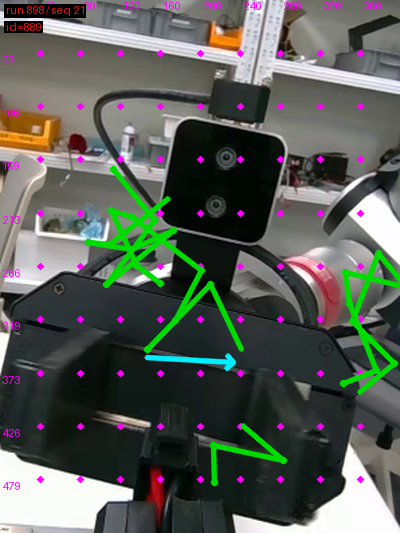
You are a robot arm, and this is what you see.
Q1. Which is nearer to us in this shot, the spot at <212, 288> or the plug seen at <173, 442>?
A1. The plug seen at <173, 442>

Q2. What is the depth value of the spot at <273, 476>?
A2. 16.4 cm

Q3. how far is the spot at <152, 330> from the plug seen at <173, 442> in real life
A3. 5.7 cm

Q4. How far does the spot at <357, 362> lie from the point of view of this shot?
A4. 166.5 cm

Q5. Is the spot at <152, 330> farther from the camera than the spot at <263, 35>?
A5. No

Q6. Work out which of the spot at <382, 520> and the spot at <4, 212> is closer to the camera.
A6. The spot at <382, 520>

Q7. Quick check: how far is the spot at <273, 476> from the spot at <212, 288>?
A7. 8.0 cm

